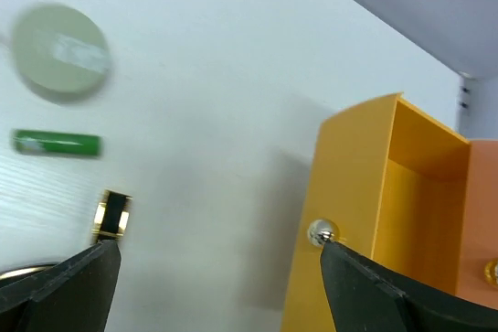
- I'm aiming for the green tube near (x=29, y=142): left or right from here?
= left
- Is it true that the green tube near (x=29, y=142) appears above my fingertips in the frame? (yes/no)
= Yes.
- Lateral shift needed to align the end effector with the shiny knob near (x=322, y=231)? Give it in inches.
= right: 3.0
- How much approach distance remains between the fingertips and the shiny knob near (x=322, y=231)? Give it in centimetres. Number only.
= 7.3
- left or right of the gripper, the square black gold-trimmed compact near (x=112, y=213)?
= left
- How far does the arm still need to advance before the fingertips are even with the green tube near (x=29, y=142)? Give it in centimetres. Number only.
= 14.0
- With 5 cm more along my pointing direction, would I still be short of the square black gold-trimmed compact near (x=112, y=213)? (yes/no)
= Yes.
